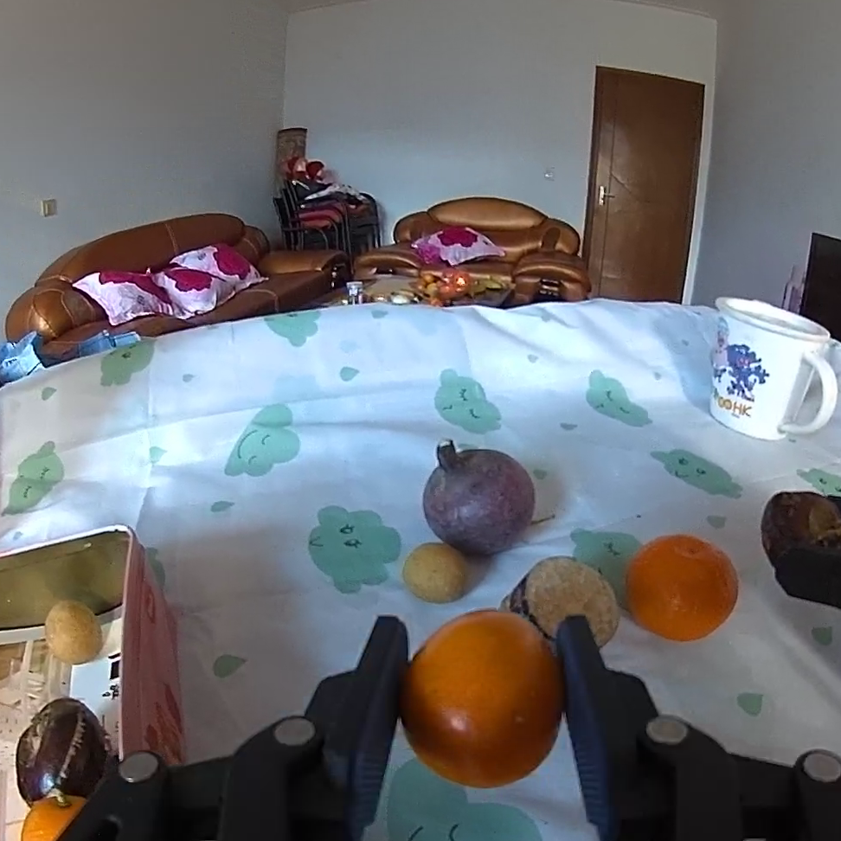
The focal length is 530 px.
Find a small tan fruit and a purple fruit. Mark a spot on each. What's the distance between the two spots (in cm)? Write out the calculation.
Small tan fruit: at (436, 573), depth: about 21.4 cm
Purple fruit: at (479, 501), depth: about 22.8 cm
Gap in the image plane: about 3.4 cm
Depth gap = 22.8 - 21.4 = 1.4 cm
Straight-line distance = sqrt(gap in the image plane^2 + depth gap^2) = sqrt(3.4^2 + 1.4^2) = 3.7 cm
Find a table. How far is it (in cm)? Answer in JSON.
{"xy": [799, 692], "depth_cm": 17.9}
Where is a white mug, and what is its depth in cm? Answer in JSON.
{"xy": [765, 380], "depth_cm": 35.6}
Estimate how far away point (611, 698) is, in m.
0.087
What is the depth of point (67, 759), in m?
0.106
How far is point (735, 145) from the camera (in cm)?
283.0
